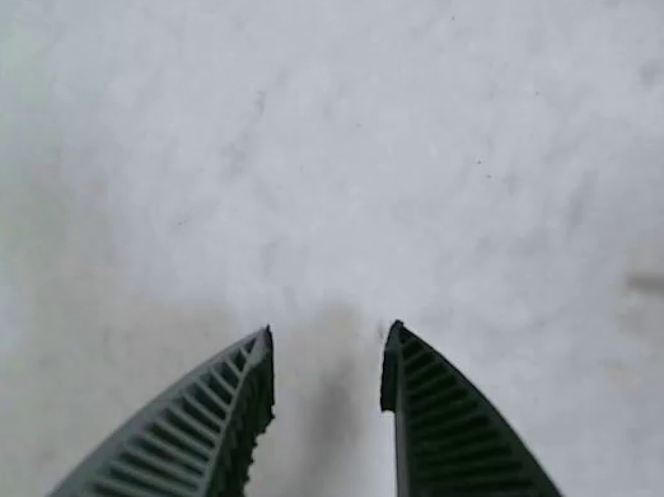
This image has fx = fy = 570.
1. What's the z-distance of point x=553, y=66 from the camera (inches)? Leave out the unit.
5.9
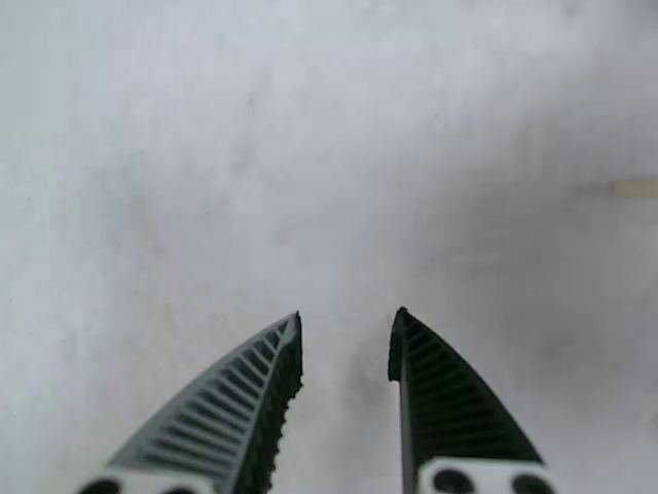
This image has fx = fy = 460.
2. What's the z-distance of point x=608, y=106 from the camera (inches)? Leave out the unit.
5.0
